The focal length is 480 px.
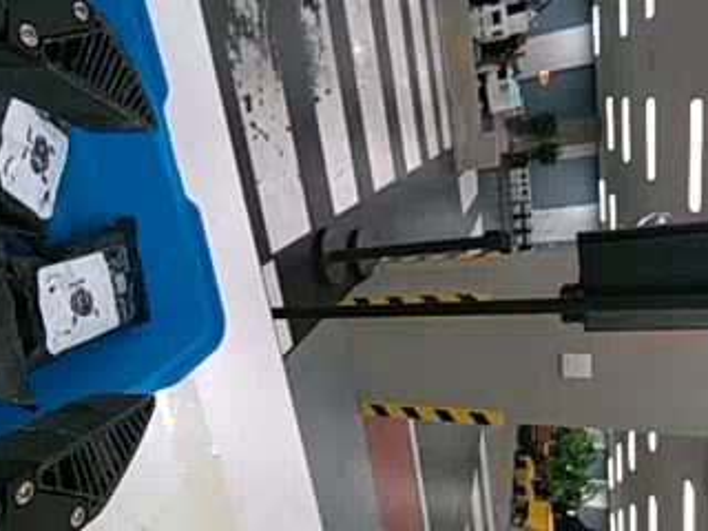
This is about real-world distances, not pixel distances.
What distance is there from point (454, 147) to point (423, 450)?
166.45 inches

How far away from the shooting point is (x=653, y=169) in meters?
7.194

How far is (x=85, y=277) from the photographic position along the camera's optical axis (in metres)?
0.315

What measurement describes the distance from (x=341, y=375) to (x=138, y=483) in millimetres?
2281

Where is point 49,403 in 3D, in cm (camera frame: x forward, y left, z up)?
(28.7, 19.0, -8.7)

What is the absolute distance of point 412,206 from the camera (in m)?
4.338

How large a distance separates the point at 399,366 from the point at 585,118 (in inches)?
436.57

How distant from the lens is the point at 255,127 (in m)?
1.992

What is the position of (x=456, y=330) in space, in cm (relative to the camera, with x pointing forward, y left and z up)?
(249.0, -52.2, -33.5)

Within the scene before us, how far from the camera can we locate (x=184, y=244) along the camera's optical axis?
373 mm

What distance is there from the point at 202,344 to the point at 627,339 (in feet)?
7.530

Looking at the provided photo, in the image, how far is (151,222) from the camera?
1.220 ft

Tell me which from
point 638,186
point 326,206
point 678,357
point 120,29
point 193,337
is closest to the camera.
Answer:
point 120,29

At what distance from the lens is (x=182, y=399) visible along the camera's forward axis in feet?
1.527

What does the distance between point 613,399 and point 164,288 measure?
8.097ft

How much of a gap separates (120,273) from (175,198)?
7.1 centimetres

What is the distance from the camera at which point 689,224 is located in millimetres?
1485

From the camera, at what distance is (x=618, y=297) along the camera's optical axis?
4.820 feet

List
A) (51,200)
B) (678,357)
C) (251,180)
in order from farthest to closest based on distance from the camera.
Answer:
(678,357)
(251,180)
(51,200)

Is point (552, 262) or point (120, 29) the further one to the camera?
point (552, 262)

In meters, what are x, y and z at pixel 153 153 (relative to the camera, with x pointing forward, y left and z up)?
(0.356, 0.153, 0.086)

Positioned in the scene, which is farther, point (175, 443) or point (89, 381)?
point (175, 443)

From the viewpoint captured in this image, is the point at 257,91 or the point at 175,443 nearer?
the point at 175,443
